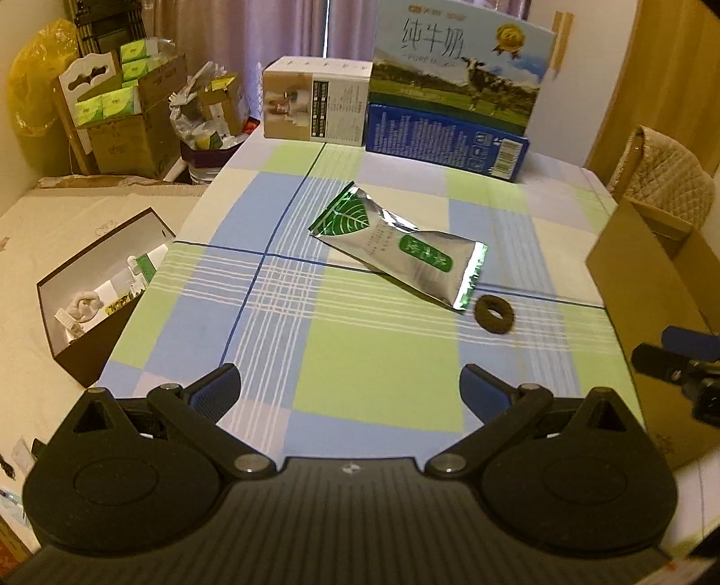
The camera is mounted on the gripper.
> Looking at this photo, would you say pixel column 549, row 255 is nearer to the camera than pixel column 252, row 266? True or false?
False.
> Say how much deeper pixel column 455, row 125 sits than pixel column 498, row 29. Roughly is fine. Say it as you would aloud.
One hundred thirty-five millimetres.
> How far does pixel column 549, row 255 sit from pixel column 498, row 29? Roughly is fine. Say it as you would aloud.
Three hundred forty-five millimetres.
